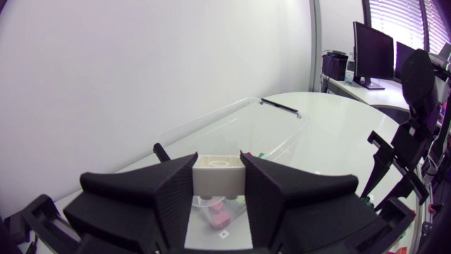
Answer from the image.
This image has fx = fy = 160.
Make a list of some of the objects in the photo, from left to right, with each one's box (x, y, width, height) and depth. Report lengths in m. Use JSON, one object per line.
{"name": "clear plastic container", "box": [156, 98, 153, 131], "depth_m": 0.437}
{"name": "pink block", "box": [209, 202, 14, 12], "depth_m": 0.222}
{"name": "pink block", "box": [212, 211, 18, 18], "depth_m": 0.257}
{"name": "black desktop device", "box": [322, 52, 26, 29], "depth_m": 1.077}
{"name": "clear plastic bottle", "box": [345, 52, 9, 33], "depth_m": 0.913}

